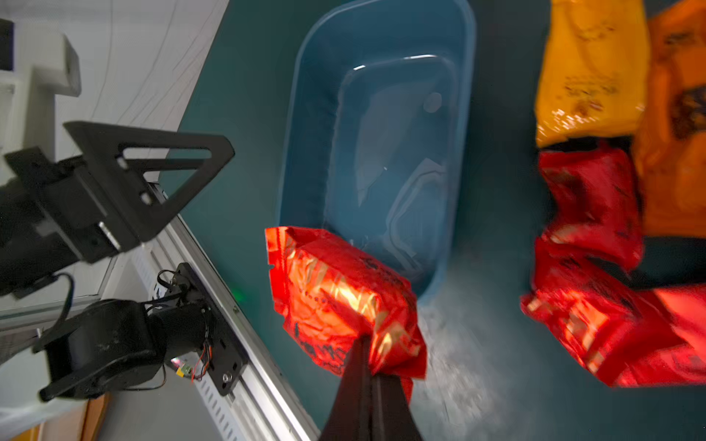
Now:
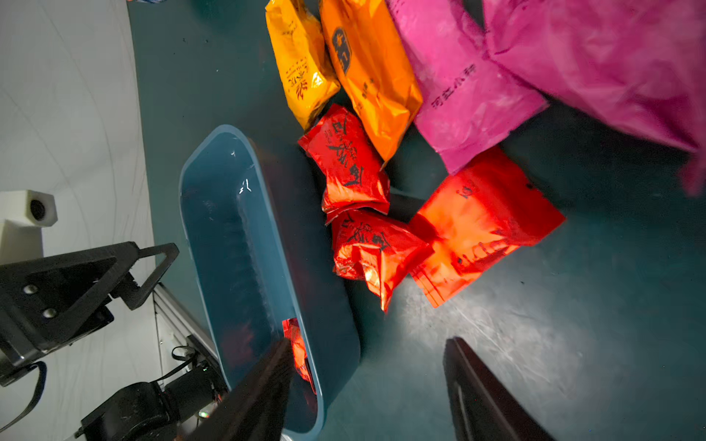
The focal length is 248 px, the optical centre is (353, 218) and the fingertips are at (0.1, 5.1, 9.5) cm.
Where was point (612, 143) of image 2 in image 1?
out of view
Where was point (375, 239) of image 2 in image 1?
[623, 303]
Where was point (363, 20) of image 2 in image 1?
out of view
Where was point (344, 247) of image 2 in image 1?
[566, 290]
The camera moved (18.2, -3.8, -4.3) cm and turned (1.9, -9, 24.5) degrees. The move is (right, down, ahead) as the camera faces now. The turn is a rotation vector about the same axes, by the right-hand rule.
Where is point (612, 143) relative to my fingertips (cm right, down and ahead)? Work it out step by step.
Same point in image 1: out of view, so can't triangulate
Depth by eye ≈ 12.2 cm
Right of the camera ≈ 12.8 cm
Down from the camera ≈ -3.5 cm
From the fingertips = (right, down, depth) − fingertips = (12.8, -3.5, 12.2) − (0.1, 5.1, 9.5) = (12.7, -8.6, 2.7) cm
Between the fingers? no
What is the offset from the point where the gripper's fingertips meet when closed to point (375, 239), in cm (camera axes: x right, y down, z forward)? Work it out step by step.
Same point in image 1: (623, 303)
Lens distortion: small
Without the rotation = (623, 303) rotated by (-1.9, 9, -24.5) degrees = (745, 175)
Shift in x = 745 − 375 = 370 px
Pixels from centre = 745 − 353 = 392 px
Depth = (focal length × move right − pixels from centre × move ahead) ÷ shift = (248 × 18.2 − 392 × (-4.3)) ÷ 370 = (4513.6 − (-1685.6)) ÷ 370 = 6199.2 ÷ 370 = 16.8 cm
Right of the camera = (x − centre x) × depth ÷ focal length = (375 − 353) × 16.8 ÷ 248 = 1.5 cm
Down from the camera = (y − centre y) × depth ÷ focal length = (239 − 218) × 16.8 ÷ 248 = 1.4 cm
From the fingertips = (right, down, depth) − fingertips = (1.5, 1.4, 16.8) − (0.1, 5.1, 9.5) = (1.4, -3.7, 7.3) cm
Between the fingers? no
